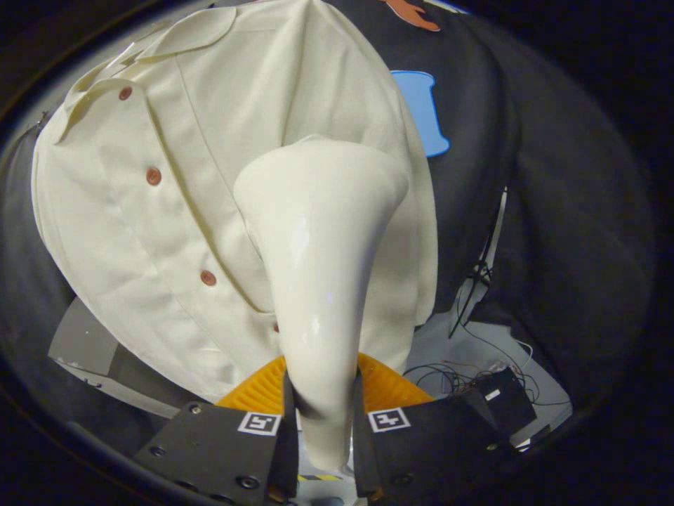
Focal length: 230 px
Input: Estimate the true distance between the cream shirt @ <187, 176> and the buttons @ <153, 176>.
Output: 0.030 metres
Input: Estimate the true distance between the white garment steamer @ <320, 232> and the spot at <164, 128>.
Output: 0.149 metres
Input: Estimate the true distance between the spot at <472, 290> and the spot at <241, 156>.
Output: 1.400 metres
Input: Estimate the true distance between the spot at <318, 403> and the spot at <480, 333>.
Output: 1.434 metres
